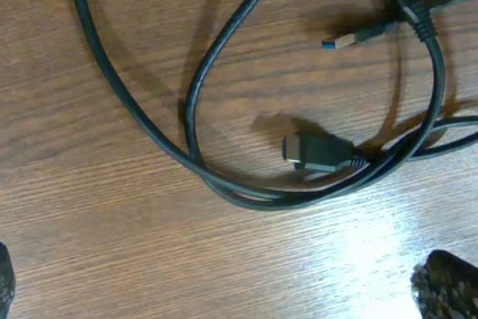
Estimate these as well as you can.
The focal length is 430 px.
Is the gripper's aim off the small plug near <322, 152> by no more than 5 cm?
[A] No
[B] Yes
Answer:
[A] No
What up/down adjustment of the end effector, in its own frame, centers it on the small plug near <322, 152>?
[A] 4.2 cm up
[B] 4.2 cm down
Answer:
[B] 4.2 cm down
